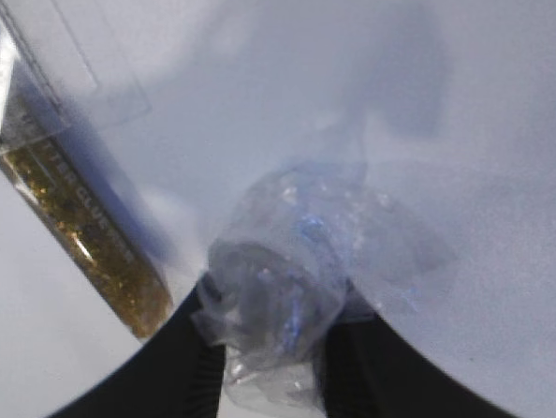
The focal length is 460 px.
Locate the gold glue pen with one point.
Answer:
(76,221)

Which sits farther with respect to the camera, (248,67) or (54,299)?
(54,299)

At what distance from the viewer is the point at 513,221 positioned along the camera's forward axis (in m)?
0.119

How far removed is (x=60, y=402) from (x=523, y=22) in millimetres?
181

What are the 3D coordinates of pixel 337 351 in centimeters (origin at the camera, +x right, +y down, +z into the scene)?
(1.2, 3.0, 9.8)

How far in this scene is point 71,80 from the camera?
4.41 inches

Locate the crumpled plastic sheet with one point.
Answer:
(286, 291)

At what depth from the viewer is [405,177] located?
11.6 centimetres

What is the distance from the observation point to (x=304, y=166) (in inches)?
4.60

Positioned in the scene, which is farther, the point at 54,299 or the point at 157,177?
the point at 54,299

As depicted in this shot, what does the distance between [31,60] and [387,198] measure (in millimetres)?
94

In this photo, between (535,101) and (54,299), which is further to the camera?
(54,299)

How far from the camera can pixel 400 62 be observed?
0.340ft

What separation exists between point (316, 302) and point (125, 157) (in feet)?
0.206

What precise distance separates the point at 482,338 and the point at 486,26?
87 mm

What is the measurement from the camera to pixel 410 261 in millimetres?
124

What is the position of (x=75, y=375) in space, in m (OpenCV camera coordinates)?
(-0.068, 0.056, 0.158)

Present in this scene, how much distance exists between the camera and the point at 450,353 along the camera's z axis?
140 millimetres

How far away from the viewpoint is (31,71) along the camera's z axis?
111 mm
